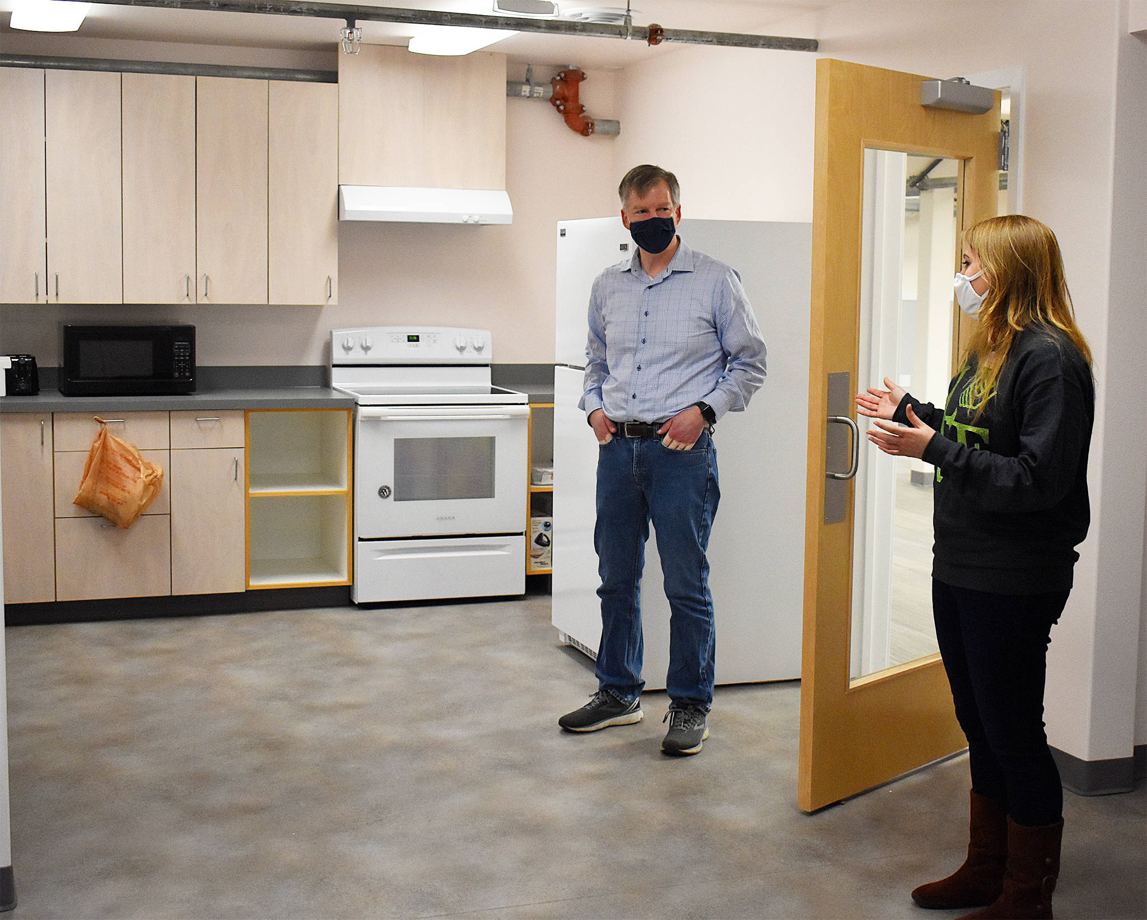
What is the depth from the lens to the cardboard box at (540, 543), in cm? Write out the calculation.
Edge pixels: (541, 516), (540, 569)
Real size across the view ≈ 23.1 cm
Size in pixels = √((541 - 540)² + (569 - 516)²) = 53 px
Focal length ≈ 1180 px
Distance from the camera = focal length × real size / size in pixels = 1180 × 23.1 / 53 = 514.3 cm
